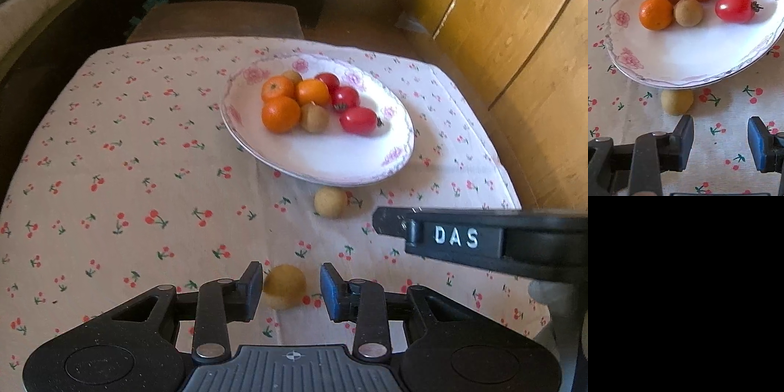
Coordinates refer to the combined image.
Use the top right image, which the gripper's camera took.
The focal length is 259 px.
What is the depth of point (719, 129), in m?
0.201
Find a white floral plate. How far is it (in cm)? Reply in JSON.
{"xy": [689, 50], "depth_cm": 23.7}
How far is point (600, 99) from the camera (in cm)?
23.7
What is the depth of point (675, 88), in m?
0.187
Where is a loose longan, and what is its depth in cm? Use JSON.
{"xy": [677, 101], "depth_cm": 20.0}
